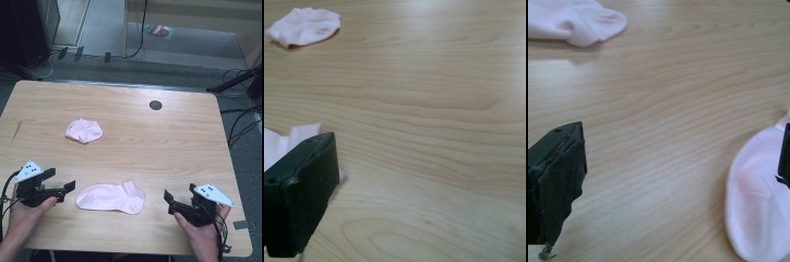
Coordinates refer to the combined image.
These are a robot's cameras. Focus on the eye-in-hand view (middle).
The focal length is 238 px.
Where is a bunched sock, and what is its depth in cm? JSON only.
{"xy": [303, 26], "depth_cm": 35.2}
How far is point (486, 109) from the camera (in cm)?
19.0
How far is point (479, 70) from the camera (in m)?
0.22
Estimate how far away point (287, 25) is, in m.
0.36
